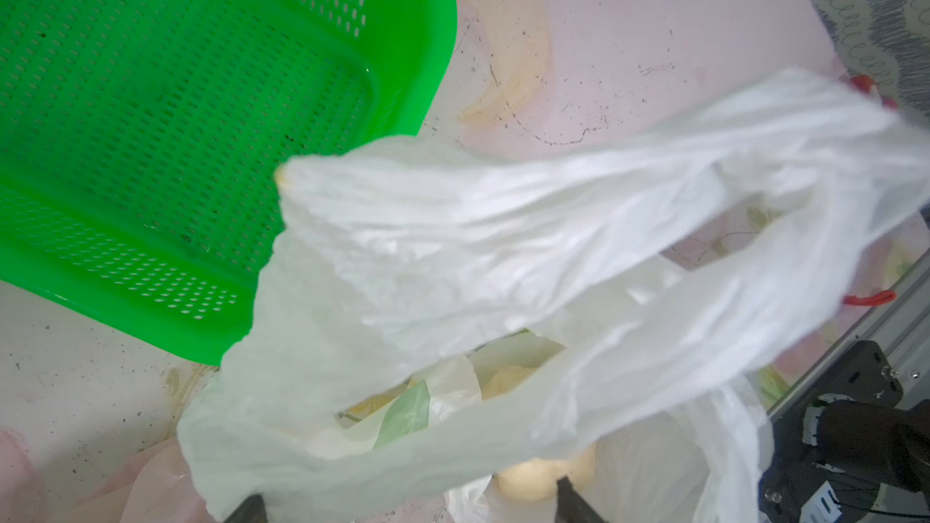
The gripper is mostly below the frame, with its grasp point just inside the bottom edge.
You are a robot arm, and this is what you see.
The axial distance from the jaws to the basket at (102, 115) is 23.4 centimeters.
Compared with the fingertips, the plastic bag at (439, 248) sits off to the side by 0.5 centimeters to the right.
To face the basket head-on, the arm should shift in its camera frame up.
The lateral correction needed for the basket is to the left.
